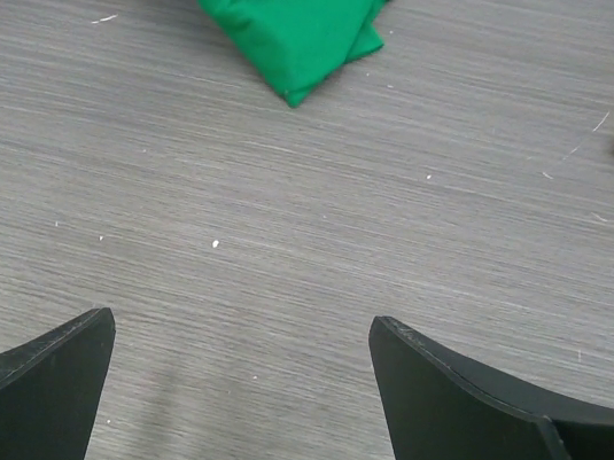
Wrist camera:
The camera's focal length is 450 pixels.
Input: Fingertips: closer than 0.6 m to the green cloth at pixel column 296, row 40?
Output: Yes.
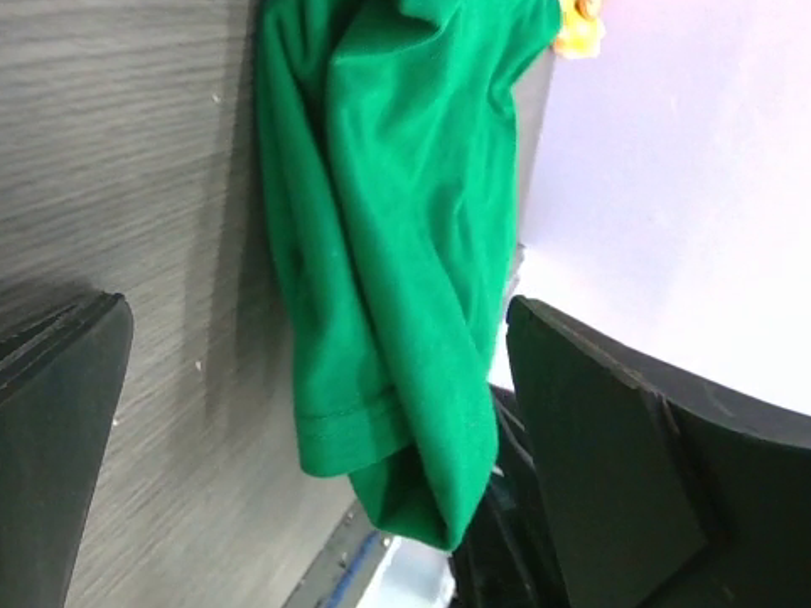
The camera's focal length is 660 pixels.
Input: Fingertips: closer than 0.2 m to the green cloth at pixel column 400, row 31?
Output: Yes.
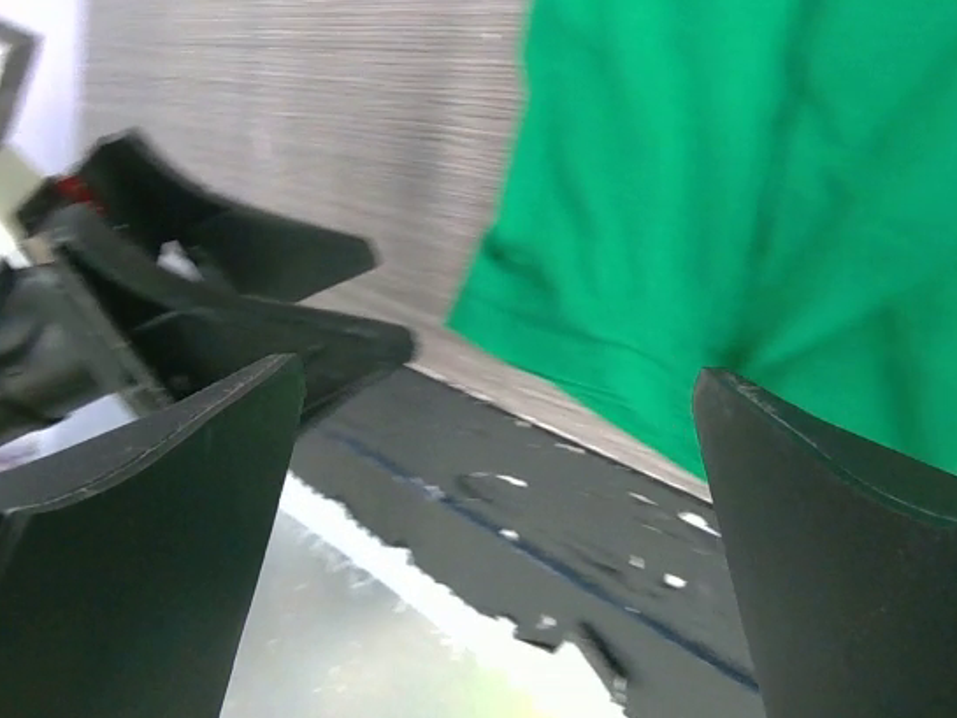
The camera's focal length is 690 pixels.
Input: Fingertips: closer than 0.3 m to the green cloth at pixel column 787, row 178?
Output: Yes.
